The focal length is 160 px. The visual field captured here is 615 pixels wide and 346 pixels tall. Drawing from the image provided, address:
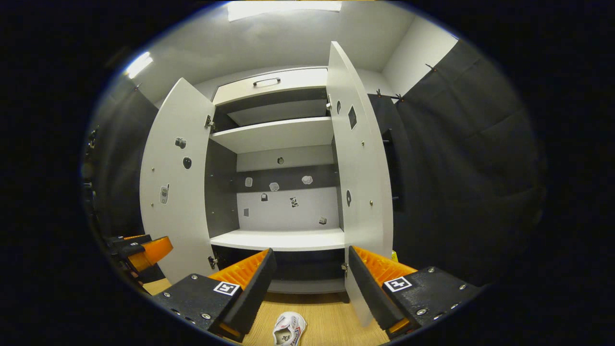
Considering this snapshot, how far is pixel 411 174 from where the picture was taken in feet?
2.782

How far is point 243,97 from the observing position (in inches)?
19.94

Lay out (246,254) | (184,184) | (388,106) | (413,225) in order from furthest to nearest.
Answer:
(388,106), (413,225), (246,254), (184,184)

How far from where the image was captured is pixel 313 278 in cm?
47.2

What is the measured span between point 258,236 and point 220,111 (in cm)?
64.0

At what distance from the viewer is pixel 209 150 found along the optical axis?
504mm

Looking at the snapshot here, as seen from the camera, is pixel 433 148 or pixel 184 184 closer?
pixel 184 184

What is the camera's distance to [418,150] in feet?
2.757

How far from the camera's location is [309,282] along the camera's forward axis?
0.440m

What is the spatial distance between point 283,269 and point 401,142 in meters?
1.105

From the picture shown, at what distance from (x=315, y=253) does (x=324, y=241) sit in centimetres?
25.4

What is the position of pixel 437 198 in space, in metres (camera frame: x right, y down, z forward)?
(0.792, 0.150, 0.686)

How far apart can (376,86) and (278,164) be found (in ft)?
6.253

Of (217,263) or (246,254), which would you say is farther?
(246,254)

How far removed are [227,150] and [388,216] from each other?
714mm

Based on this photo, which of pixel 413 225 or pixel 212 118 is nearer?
pixel 212 118

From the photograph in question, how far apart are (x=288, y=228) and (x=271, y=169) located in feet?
1.107

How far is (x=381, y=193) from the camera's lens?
0.579 ft

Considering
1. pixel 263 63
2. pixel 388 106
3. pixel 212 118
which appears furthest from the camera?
pixel 263 63

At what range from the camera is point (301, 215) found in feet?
2.284

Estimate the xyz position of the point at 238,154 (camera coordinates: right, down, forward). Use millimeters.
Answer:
(-379, -138, 756)

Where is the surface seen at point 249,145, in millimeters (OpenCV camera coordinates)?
(-273, -162, 661)

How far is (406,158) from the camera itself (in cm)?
87.5
